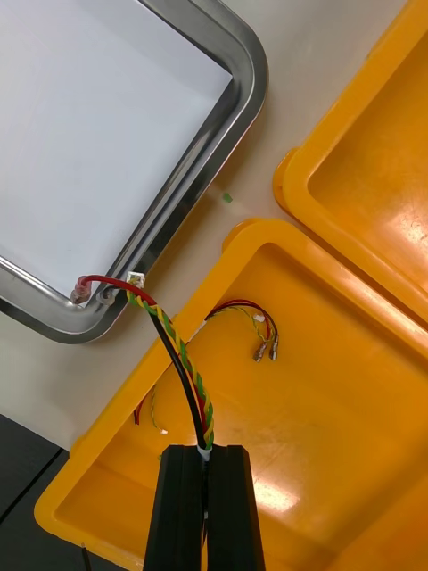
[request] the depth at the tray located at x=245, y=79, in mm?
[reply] 230 mm.
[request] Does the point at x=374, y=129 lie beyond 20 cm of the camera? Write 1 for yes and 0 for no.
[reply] 1
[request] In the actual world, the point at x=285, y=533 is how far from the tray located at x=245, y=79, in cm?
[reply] Around 43.3 cm.
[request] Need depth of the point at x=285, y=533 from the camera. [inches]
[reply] 14.8 in from the camera.
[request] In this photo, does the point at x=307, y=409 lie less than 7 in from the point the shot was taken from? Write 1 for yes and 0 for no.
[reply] 0
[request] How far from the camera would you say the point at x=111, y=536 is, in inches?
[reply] It's about 11.6 in away.
